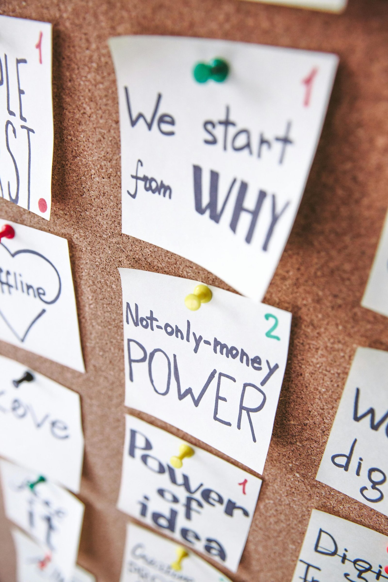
Depth of the green pushpin located at <211, 71> from the viewer?
Roughly 18.4 centimetres.
Not the pixel distance, the real one: how far is the green pushpin located at <211, 71> from the white sticky note located at <217, 149>?
Straight line: 2.8 centimetres.
Any idea how far the spot at <118, 38> is from the spot at <29, 179>?
Approximately 8.3 centimetres.
How far is the spot at <211, 262> from the spot at <267, 61>?
About 7.7 centimetres.
What's the z-distance of the white sticky note located at <217, 149> from the camera?
That's 19.9 centimetres.
Please verify whether the lens is less than 20 centimetres from the spot at <29, 179>.
No
If I'm looking through this camera, how far away is the spot at <267, 61>?
I'd say 17.9 centimetres.
